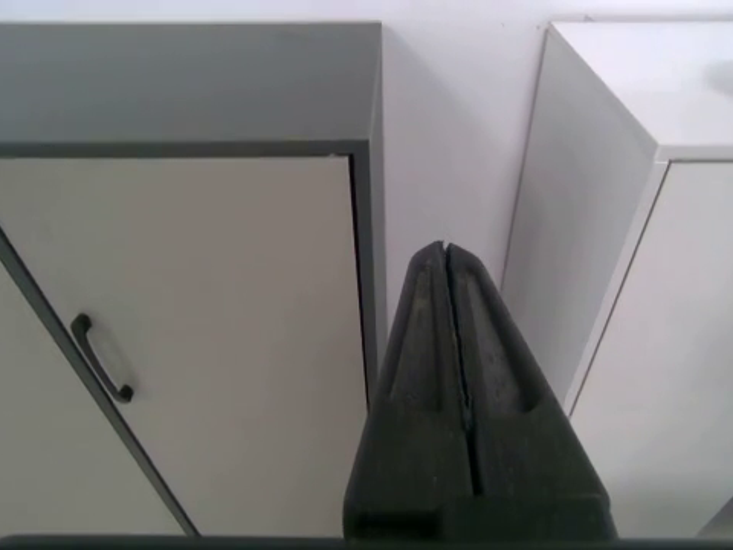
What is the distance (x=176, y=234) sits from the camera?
1.350 ft

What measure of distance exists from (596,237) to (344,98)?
10.35 inches

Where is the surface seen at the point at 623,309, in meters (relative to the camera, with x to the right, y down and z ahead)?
(0.251, 0.034, 0.473)

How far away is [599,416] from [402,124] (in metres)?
0.440

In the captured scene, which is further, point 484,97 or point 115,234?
point 484,97

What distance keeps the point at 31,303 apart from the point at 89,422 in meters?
0.185

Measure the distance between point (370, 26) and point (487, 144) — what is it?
0.690 ft

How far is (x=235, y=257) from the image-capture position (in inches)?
16.69

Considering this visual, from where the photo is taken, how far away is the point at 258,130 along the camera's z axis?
374 millimetres

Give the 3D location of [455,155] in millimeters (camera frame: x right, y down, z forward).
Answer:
(121, -162, 675)

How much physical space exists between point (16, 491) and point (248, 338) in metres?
0.468

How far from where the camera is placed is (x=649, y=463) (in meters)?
0.653

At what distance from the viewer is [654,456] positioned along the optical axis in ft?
2.106

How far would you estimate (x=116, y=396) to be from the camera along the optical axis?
0.540 meters

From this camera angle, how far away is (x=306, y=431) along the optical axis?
0.579 m

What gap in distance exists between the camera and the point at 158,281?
1.462ft

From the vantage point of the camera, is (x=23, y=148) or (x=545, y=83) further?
(x=545, y=83)

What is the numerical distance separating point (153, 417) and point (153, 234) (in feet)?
0.860

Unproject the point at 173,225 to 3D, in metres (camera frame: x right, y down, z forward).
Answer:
(-0.151, -0.039, 0.406)

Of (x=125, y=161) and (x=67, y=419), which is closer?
(x=125, y=161)

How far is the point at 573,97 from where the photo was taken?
0.498 m
